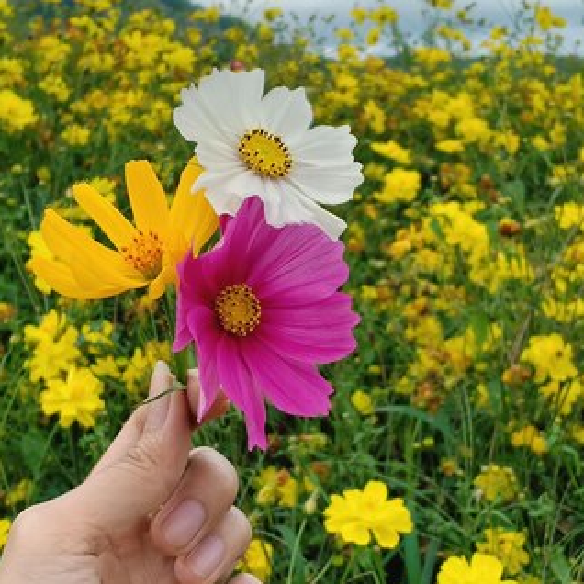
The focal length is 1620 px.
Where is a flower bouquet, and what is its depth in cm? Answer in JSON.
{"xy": [254, 248], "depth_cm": 53.3}
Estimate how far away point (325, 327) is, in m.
0.545
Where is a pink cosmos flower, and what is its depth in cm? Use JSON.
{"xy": [265, 316], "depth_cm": 54.6}
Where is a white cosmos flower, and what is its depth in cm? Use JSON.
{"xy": [267, 149], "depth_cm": 52.9}
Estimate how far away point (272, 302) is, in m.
0.545
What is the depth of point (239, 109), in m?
0.532
